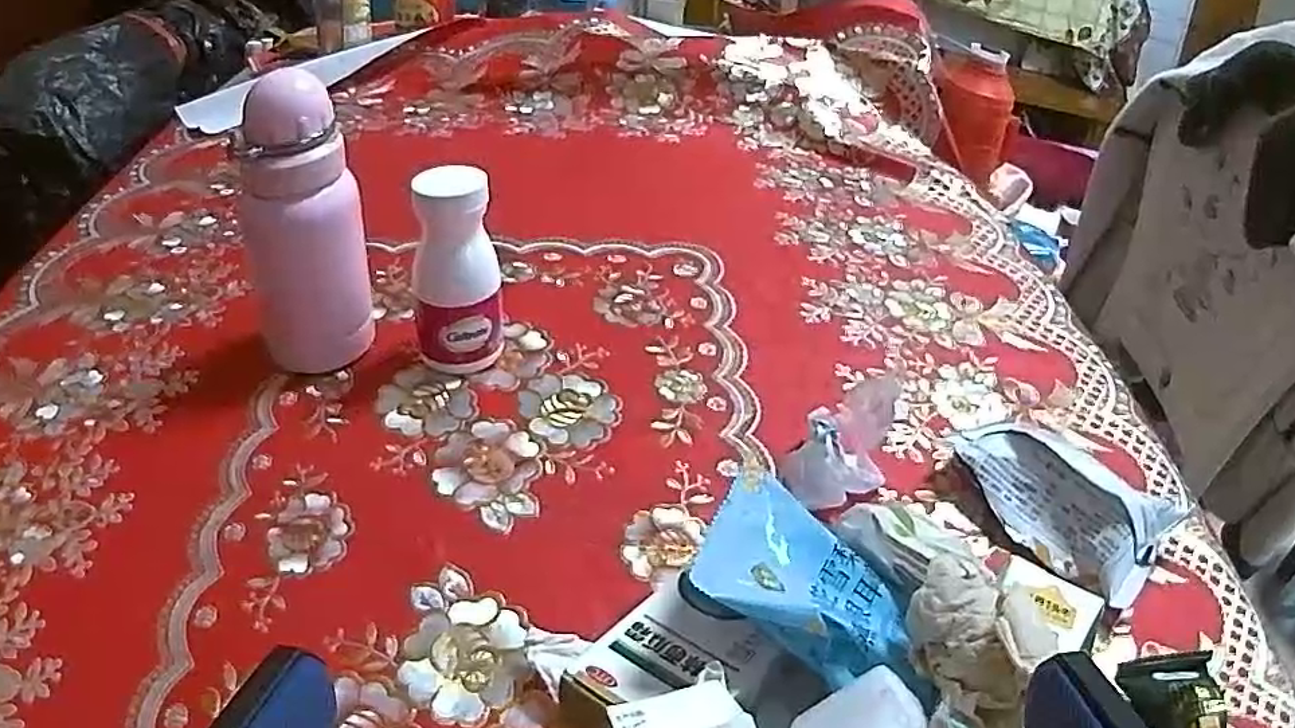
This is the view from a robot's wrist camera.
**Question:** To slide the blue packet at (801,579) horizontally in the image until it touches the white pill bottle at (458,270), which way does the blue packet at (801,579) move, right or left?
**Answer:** Left.

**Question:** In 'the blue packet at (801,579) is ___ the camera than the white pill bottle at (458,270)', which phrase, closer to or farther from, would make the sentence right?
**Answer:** Closer to.

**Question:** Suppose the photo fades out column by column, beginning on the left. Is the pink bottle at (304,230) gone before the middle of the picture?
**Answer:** Yes.

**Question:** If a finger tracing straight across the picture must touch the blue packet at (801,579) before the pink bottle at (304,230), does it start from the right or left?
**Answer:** Right.

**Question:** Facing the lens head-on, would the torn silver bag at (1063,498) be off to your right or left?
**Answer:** Left.

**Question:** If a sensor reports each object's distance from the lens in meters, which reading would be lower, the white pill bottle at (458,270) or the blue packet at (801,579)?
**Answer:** The blue packet.

